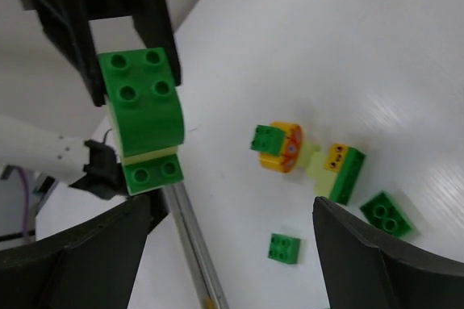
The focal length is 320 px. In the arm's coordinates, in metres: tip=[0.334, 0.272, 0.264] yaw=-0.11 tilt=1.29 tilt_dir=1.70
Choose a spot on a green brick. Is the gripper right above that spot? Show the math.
Green brick: at (143, 102)
Going straight down, the gripper lands at: (387, 240)
Gap right in the picture ≈ -0.022 m
Gap up in the picture ≈ 0.044 m
Picture right, in the arm's axes = (cos(yaw), sin(yaw)) = (cos(-0.11), sin(-0.11)) = (0.994, -0.110)
Picture up, in the arm's axes = (-sin(yaw), cos(yaw)) = (0.110, 0.994)
Move = gap right · picture right + gap up · picture up = -0.022 · (0.994, -0.110) + 0.044 · (0.110, 0.994) = (-0.017, 0.046) m
New position = tip + move = (0.334, 0.272) + (-0.017, 0.046) = (0.317, 0.318) m
Length of the move = √((-0.017)² + 0.046²) = 0.049 m
Lined up (within 0.02 m)? 0.049 ≥ 0.02, so no
